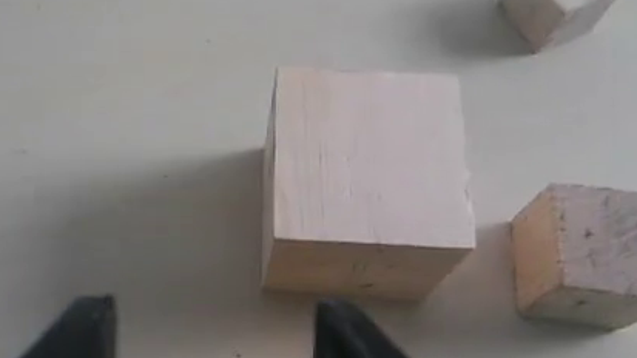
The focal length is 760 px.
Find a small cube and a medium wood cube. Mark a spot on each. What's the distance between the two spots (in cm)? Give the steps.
Small cube: pixel (593, 255), depth ≈ 32.3 cm
Medium wood cube: pixel (369, 216), depth ≈ 29.8 cm
Offset in the image plane ≈ 10.0 cm
Depth offset = 32.3 - 29.8 = 2.5 cm
Straight-line distance = √(offset in the image plane² + depth offset²) = √(10.0² + 2.5²) = 10.3 cm
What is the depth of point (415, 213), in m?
0.299
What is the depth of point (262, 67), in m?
0.424
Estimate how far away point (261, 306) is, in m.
0.361
